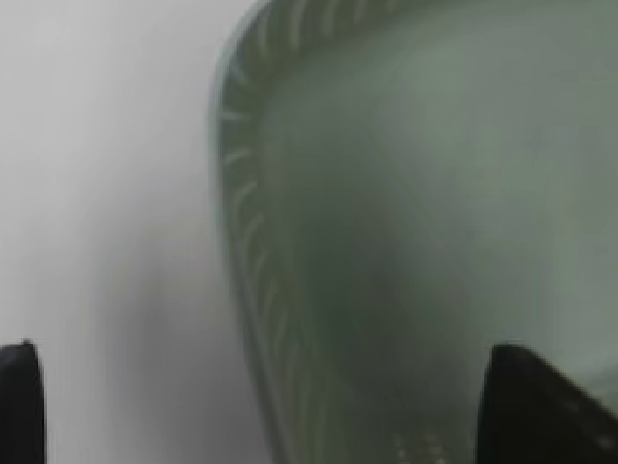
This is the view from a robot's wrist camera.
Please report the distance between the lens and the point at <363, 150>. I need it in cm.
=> 26.1 centimetres
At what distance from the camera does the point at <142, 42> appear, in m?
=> 0.251 metres
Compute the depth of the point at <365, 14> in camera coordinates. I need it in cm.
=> 25.5 centimetres
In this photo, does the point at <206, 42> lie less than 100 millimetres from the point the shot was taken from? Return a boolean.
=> False
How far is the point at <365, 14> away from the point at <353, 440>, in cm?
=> 12.7 centimetres
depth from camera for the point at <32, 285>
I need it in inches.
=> 9.9 inches
